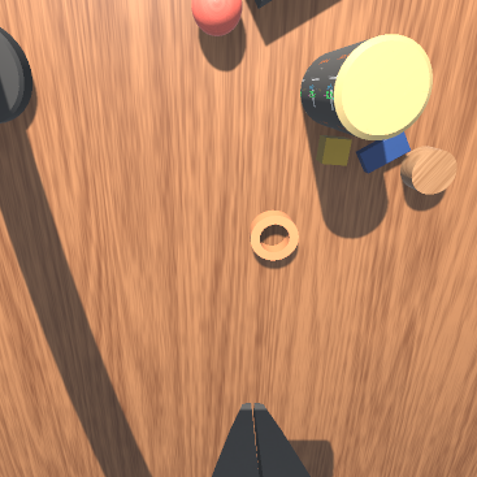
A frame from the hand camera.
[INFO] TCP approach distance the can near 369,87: 16.8 cm
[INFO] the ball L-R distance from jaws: left: 1.5 cm
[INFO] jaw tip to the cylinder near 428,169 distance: 33.3 cm
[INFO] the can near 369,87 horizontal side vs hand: right
